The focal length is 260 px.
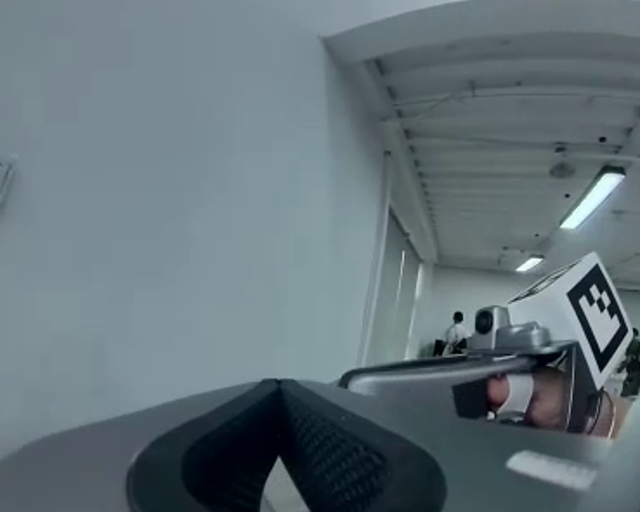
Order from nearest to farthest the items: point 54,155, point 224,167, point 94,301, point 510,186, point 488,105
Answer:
point 54,155, point 94,301, point 224,167, point 488,105, point 510,186

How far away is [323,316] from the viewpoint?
1249 millimetres

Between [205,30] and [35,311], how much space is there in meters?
0.803

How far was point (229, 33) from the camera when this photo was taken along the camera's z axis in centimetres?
62.0

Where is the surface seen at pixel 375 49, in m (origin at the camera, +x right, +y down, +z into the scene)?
(0.304, -1.001, 1.095)

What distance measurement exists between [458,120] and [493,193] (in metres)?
1.228

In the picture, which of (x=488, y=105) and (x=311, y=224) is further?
(x=488, y=105)

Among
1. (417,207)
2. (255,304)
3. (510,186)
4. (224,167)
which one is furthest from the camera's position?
(417,207)

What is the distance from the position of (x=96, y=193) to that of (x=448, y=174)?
2.792 metres

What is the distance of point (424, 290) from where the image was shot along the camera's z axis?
4981mm

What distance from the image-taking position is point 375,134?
5.948 feet

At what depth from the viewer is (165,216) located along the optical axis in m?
0.523

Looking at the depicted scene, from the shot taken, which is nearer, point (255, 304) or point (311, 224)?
point (255, 304)

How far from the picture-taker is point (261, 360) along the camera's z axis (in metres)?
0.855

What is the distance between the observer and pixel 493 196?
267.0 cm

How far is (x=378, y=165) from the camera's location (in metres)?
1.902

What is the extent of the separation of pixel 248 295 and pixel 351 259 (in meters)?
0.837

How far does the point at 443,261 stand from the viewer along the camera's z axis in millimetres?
5153

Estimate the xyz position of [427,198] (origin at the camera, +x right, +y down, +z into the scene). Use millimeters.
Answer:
(1293, -677, 3060)

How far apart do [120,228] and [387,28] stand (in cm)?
132.6

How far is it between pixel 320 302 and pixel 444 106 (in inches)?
63.14

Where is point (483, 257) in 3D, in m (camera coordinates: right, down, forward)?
(3.077, 0.028, 4.671)

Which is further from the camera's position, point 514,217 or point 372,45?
point 514,217
